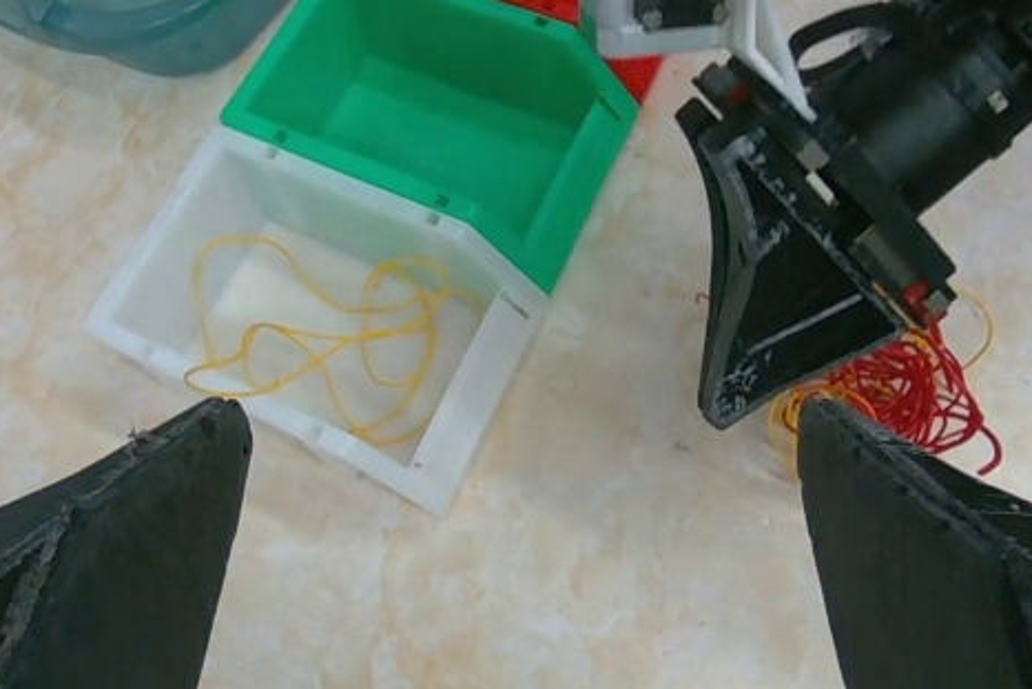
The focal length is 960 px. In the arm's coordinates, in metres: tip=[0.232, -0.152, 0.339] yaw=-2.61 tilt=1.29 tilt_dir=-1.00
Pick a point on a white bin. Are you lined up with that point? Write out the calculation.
White bin: pixel (251, 189)
Where the gripper would land, going straight down: (601, 629)
Offset right in the picture ~ -0.172 m
Offset up in the picture ~ 0.213 m
Picture right, in the arm's axes = (cos(yaw), sin(yaw)) = (cos(-2.61), sin(-2.61)) = (-0.862, -0.507)
Picture up, in the arm's axes = (-sin(yaw), cos(yaw)) = (0.507, -0.862)
Move = offset right * picture right + offset up * picture up = -0.172 * (-0.862, -0.507) + 0.213 * (0.507, -0.862) = (0.256, -0.096) m
Goal = tip + move = (0.232, -0.152) + (0.256, -0.096) = (0.488, -0.248) m
Distance to move = sqrt(0.256**2 + (-0.096)**2) = 0.273 m
Lined up (within 0.02 m)? 0.273 >= 0.02, so no
